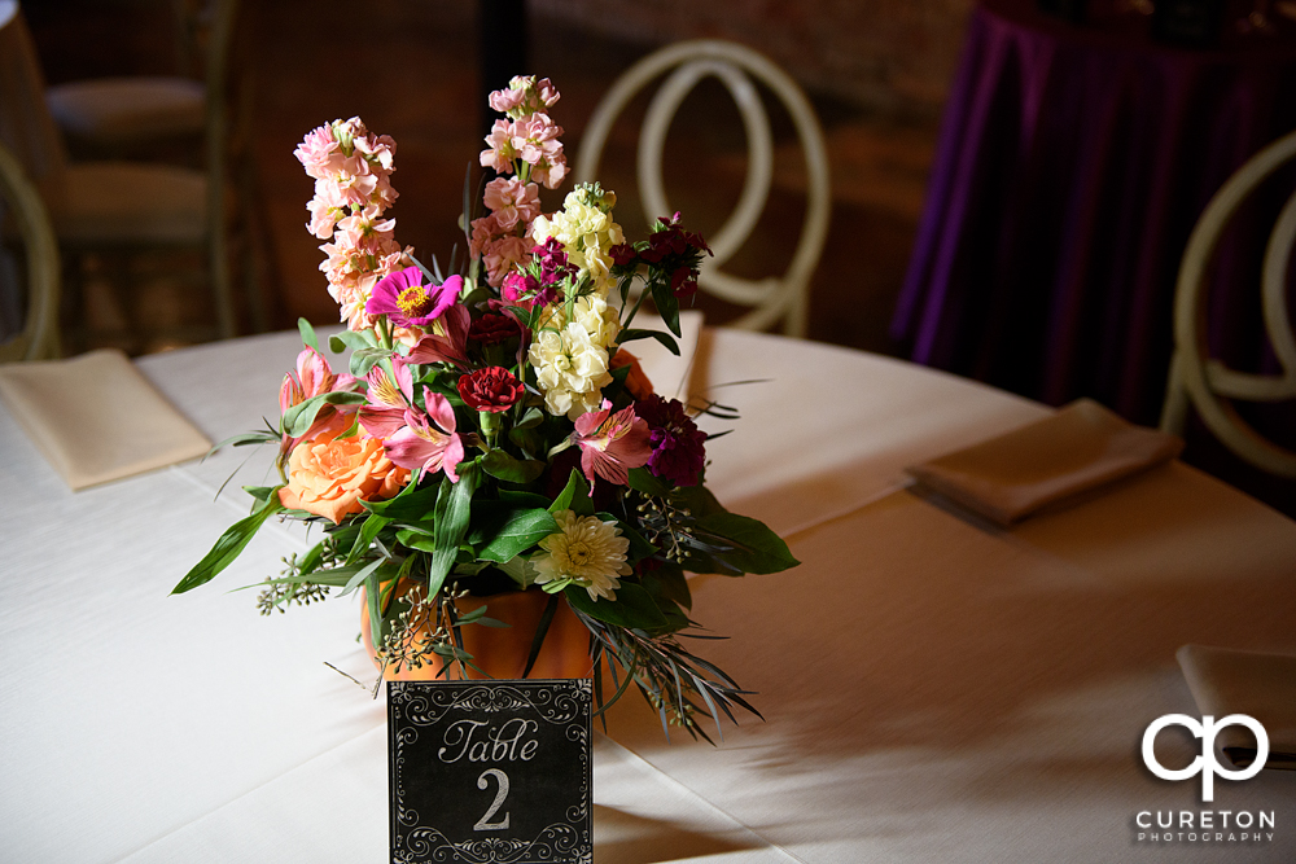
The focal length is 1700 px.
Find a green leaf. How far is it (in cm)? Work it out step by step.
Pixel: (451, 522)
Edges: (432, 596), (467, 463)
Size in pixels = sqrt((467 - 432)^2 + (596 - 463)^2) = 138 px
True size: about 9.4 cm
Depth = focal length * true size / size in pixels = 1700 * 9.4 / 138 = 115.8 cm
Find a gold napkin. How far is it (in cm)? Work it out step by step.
Pixel: (1045, 461)
Edges: (920, 482), (1177, 438)
Size in pixels = sqrt((1177 - 920)^2 + (482 - 438)^2) = 261 px
True size: about 24.5 cm
Depth = focal length * true size / size in pixels = 1700 * 24.5 / 261 = 159.6 cm
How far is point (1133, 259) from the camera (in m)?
2.86
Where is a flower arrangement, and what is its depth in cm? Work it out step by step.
Pixel: (502, 425)
Edges: (357, 119), (611, 700)
Size in pixels = sqrt((611 - 357)^2 + (700 - 119)^2) = 634 px
True size: about 43.6 cm
Depth = focal length * true size / size in pixels = 1700 * 43.6 / 634 = 116.9 cm
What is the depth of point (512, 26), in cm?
319.7
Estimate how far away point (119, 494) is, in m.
1.54
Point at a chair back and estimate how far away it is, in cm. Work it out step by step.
Pixel: (757, 169)
Edges: (661, 49), (804, 334)
Size in pixels = sqrt((804 - 661)^2 + (334 - 49)^2) = 319 px
True size: about 41.6 cm
Depth = focal length * true size / size in pixels = 1700 * 41.6 / 319 = 221.7 cm
